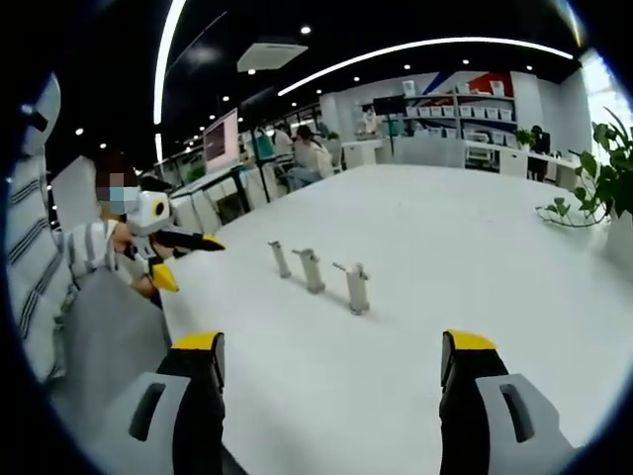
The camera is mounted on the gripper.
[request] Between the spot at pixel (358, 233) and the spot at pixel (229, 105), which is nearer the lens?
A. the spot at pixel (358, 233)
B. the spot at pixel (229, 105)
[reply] A
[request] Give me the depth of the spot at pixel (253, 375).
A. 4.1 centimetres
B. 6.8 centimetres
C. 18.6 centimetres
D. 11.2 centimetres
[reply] C
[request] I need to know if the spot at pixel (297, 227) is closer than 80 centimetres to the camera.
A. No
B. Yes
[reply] B
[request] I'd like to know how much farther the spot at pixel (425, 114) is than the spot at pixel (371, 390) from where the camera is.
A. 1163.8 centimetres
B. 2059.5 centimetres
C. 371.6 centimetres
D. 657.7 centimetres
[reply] C
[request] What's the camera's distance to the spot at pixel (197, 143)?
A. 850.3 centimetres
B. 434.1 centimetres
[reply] B
